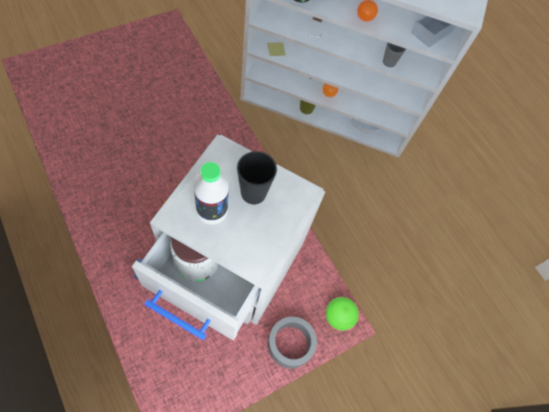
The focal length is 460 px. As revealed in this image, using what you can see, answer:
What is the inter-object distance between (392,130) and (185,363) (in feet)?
4.365

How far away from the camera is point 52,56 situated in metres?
1.287

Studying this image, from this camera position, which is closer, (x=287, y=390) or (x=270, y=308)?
(x=270, y=308)

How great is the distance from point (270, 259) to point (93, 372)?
3.448 ft

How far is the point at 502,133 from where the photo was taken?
2.171 metres

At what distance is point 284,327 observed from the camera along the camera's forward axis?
1.021 metres

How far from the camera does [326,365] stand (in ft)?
5.321

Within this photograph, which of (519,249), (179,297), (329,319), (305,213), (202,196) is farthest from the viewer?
(519,249)

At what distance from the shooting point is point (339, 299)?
1.006 meters

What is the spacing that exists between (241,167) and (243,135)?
0.455 meters

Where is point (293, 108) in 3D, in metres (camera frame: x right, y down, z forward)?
(0.086, -0.437, 2.090)

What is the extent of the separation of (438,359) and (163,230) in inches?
50.25

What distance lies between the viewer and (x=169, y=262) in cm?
91.1

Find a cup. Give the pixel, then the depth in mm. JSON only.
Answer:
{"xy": [255, 174], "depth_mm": 839}

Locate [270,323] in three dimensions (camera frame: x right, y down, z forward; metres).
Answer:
(-0.010, 0.259, 1.022)

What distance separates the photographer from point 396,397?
1600 mm

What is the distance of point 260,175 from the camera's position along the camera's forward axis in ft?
2.755

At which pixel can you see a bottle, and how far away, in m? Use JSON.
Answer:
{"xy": [211, 193], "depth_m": 0.727}

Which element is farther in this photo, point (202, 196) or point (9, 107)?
point (9, 107)
